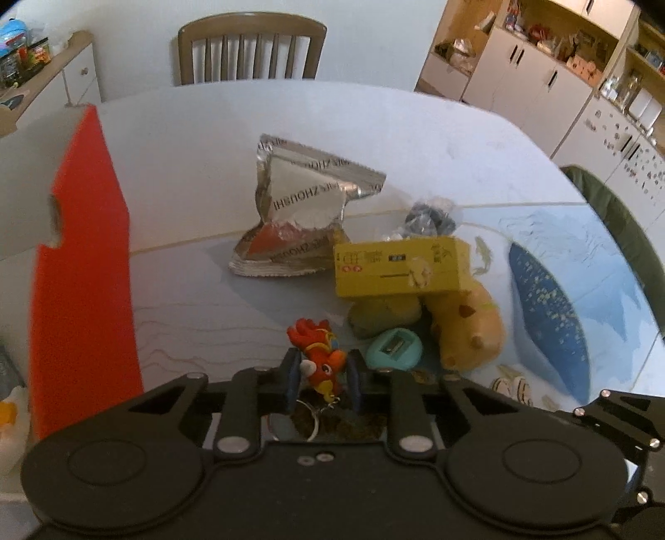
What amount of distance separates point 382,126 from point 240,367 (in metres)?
0.34

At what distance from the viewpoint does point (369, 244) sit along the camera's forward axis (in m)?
0.17

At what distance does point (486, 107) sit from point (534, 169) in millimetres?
2081

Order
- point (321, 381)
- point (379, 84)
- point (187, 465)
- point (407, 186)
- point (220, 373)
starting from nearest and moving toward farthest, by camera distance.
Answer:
point (187, 465)
point (321, 381)
point (220, 373)
point (407, 186)
point (379, 84)

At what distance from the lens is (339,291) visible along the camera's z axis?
17.2cm

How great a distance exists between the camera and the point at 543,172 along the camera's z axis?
430 mm

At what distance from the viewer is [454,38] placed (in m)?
1.93

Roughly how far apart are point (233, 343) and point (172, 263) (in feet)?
0.25

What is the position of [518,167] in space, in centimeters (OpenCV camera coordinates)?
(30.6, -18.7, 40.3)

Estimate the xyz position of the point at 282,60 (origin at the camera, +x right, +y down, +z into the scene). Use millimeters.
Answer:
(-144, -722, 807)

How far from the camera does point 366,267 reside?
0.17 metres

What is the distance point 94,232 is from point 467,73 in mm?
2776

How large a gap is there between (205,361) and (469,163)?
0.38 metres

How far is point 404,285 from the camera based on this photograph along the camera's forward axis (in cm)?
16.5

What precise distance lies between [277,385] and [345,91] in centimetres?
44.5

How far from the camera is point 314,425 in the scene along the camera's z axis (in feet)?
0.50

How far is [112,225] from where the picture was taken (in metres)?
0.16

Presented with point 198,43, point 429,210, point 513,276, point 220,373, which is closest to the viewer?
point 220,373

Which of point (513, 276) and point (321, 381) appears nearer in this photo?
point (321, 381)

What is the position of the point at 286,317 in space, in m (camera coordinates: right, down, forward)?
(-0.026, 0.021, 0.199)

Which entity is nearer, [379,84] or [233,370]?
[233,370]

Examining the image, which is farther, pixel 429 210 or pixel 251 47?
pixel 251 47

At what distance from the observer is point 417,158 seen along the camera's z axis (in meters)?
0.34
